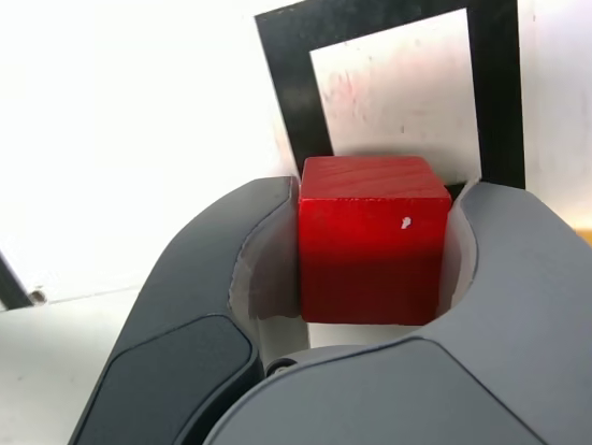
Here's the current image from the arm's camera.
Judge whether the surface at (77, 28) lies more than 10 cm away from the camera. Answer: Yes.
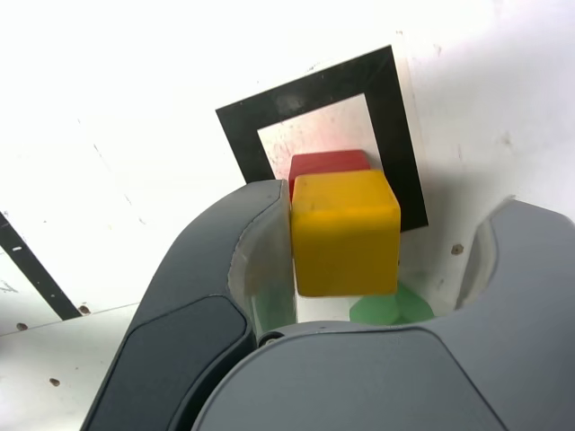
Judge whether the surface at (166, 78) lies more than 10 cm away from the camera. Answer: Yes.
